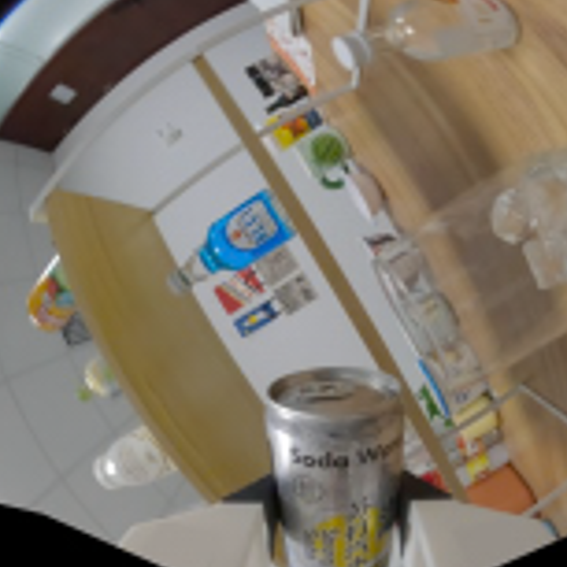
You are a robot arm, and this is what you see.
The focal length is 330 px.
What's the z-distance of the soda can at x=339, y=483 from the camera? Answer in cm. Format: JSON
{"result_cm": 8.3}
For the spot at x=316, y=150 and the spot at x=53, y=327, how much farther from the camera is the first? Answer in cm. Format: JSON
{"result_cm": 33.4}
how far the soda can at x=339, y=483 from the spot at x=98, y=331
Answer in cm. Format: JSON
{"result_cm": 20.6}
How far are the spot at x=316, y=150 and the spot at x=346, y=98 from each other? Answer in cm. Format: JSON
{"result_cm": 17.2}
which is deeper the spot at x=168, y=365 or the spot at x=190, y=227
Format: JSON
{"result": "spot at x=190, y=227"}
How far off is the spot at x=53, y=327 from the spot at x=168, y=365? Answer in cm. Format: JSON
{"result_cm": 13.7}
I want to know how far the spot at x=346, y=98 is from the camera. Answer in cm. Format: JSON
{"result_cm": 42.9}
